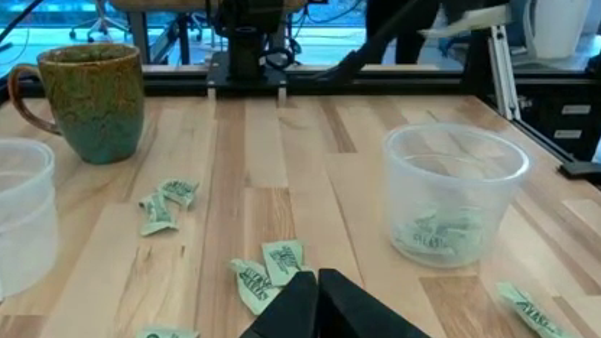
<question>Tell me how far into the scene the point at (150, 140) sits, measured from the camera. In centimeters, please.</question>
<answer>58.7cm</answer>
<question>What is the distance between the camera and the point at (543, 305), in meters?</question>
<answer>0.344m</answer>
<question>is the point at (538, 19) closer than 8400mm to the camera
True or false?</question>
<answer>True</answer>
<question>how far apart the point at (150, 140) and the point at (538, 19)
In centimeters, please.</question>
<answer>372.9cm</answer>
